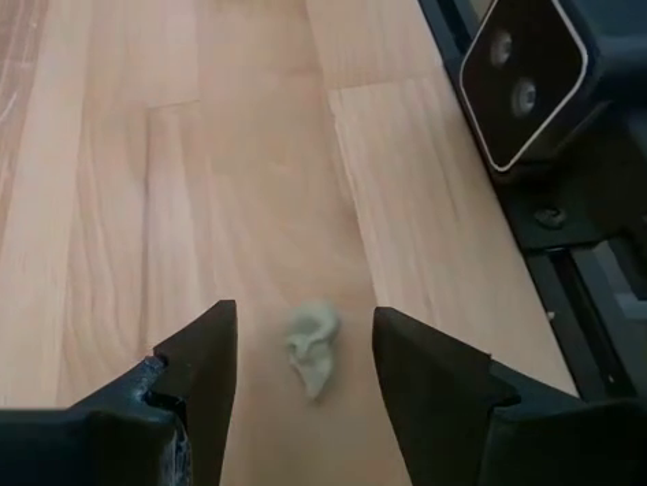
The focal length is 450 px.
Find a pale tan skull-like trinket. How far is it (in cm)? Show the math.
Location: (313, 347)
Opposite edges: (306, 392), (316, 304)
Span in the image = sqrt((316 - 306)^2 + (392 - 304)^2) = 89 px
Physical span ≈ 2.4 cm
Depth = focal length * physical span / span in the image = 450 * 2.4 / 89 = 12.1 cm
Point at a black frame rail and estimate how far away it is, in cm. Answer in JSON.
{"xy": [599, 274], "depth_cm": 12.0}
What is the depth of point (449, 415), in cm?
6.9
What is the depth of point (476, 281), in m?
0.125
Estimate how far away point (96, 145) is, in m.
0.163
